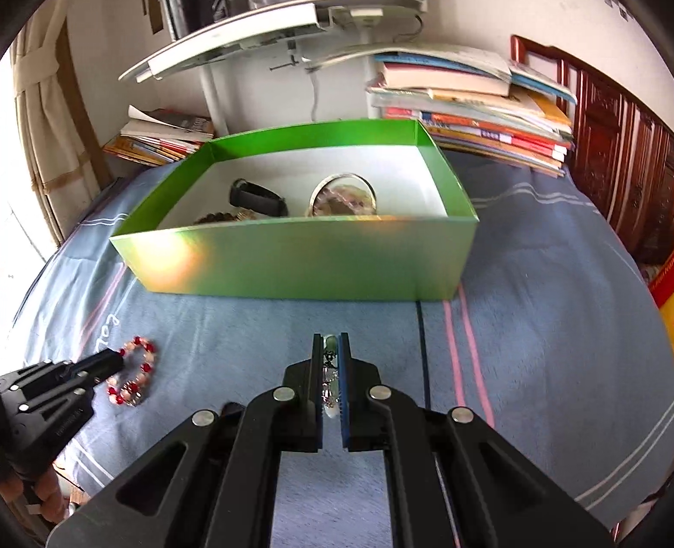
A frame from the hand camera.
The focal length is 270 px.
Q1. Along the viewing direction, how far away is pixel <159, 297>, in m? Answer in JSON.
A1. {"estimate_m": 0.216}

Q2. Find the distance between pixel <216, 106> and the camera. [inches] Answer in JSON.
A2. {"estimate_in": 18.3}

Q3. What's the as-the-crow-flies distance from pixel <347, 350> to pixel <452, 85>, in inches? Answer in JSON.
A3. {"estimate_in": 13.4}

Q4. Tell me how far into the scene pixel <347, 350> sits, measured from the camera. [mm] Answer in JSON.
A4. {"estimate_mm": 107}

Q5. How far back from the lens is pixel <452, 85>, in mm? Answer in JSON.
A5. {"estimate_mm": 252}

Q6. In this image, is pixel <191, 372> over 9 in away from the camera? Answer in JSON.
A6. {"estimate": false}

